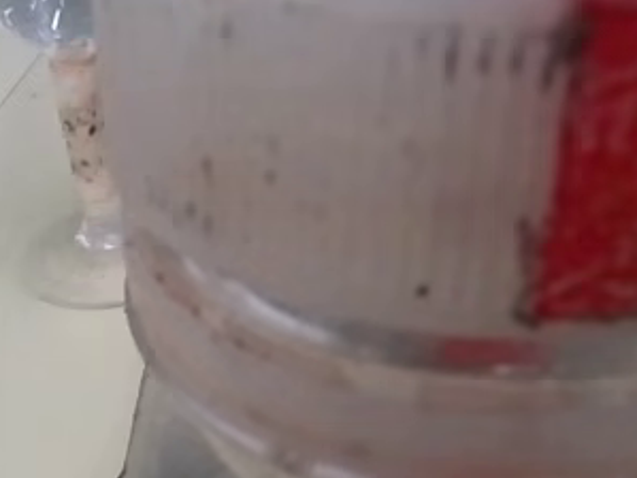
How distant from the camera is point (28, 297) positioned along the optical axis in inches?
12.01

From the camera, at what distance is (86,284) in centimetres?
30.8

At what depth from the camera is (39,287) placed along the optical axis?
0.308 meters

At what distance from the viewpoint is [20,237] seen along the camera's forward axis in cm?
33.8

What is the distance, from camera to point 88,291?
305 millimetres

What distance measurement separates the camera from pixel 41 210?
35.5cm

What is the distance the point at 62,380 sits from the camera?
0.880 ft

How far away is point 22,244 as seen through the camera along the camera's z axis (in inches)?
13.15

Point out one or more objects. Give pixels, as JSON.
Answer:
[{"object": "glass", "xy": [64, 71]}]
